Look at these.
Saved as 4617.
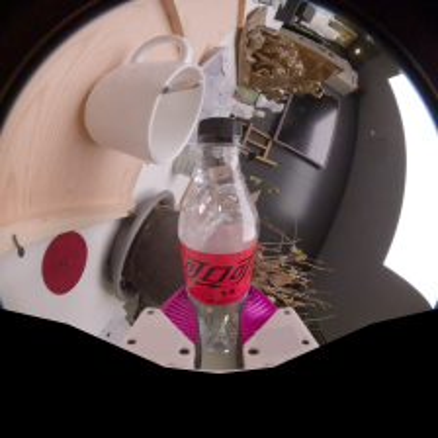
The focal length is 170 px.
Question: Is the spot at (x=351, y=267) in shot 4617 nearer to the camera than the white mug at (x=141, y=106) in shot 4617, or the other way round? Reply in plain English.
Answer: Going with the white mug at (x=141, y=106) in shot 4617.

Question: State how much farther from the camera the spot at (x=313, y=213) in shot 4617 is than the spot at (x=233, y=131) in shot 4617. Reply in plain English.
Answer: My estimate is 2.28 meters.

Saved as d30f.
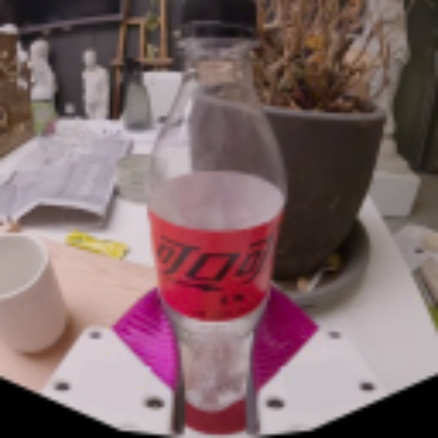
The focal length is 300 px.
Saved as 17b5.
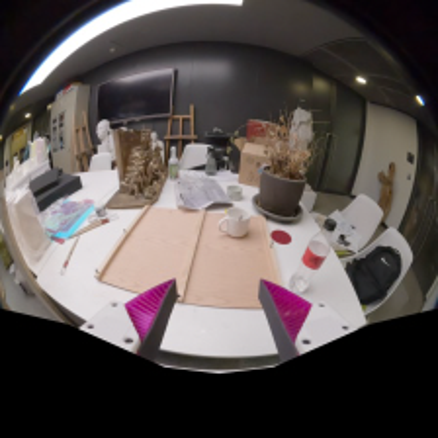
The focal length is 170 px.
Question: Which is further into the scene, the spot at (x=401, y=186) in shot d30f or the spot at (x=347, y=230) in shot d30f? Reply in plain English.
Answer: It's the spot at (x=401, y=186) in shot d30f.

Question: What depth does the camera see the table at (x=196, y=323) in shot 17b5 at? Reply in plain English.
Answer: Looks like 0.35 meters.

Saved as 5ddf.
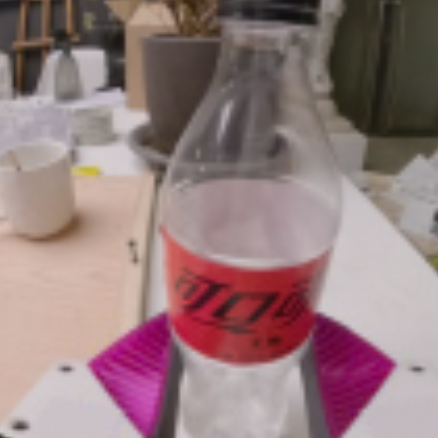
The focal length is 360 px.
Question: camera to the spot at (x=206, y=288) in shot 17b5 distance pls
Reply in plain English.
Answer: About 0.45 meters.

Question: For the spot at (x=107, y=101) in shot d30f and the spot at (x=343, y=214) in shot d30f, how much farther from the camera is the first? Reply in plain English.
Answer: Around 1.82 meters, I think.

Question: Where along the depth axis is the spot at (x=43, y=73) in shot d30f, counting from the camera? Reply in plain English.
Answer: Somewhere near 0.62 meters.

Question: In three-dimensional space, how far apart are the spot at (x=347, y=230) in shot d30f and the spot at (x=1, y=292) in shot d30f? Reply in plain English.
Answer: 0.37 meters or so.

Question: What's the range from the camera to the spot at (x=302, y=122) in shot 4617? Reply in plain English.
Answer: Depth: 2.03 meters.

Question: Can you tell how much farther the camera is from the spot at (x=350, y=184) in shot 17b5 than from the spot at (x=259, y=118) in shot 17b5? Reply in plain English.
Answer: Approximately 0.89 meters.

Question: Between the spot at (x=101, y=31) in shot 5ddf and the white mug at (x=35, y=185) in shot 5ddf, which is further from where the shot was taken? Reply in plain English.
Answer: The spot at (x=101, y=31) in shot 5ddf, I'd say.

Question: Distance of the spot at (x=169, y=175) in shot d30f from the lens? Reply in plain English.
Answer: Estimated at 0.09 meters.

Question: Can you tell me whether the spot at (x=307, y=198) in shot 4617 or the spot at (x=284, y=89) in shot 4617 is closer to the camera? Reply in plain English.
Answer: The spot at (x=284, y=89) in shot 4617, I think.

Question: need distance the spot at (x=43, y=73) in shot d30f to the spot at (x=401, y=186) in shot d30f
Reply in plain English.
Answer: Somewhere around 2.11 meters.

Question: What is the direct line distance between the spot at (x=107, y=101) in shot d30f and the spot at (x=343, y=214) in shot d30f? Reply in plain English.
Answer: Straight line: 2.27 meters.

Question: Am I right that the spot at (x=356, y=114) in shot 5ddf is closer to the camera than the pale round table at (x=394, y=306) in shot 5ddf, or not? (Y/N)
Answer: N

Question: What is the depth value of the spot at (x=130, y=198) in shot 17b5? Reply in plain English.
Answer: About 0.81 meters.

